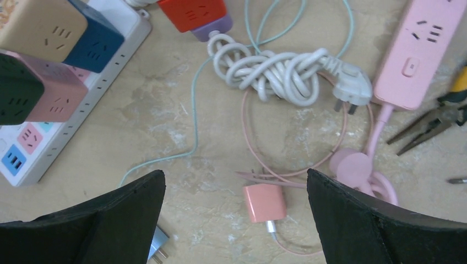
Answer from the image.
<question>If the yellow cube socket at x=43, y=24 were pushed a little toward the left edge of the frame, would it get farther from the centre?</question>
<answer>Yes.</answer>
<question>A scan reads the image's pixels row by row starting from the bottom. Which does it reach first, the pink charger at x=65, y=90 or the yellow cube socket at x=43, y=24?</question>
<answer>The pink charger.</answer>
